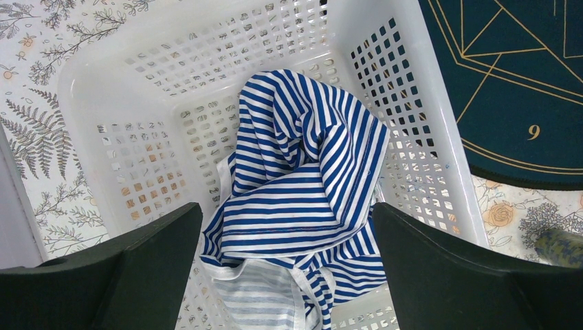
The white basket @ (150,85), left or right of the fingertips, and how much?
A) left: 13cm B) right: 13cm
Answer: A
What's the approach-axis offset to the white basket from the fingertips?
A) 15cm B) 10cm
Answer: A
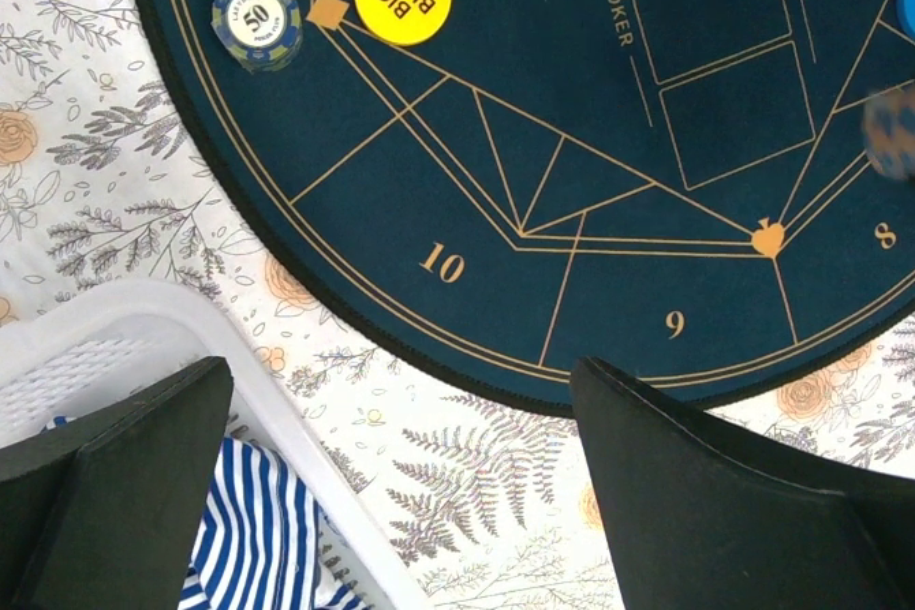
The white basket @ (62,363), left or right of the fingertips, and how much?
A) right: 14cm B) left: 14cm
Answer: B
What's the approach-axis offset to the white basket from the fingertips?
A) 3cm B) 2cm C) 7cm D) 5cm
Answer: D
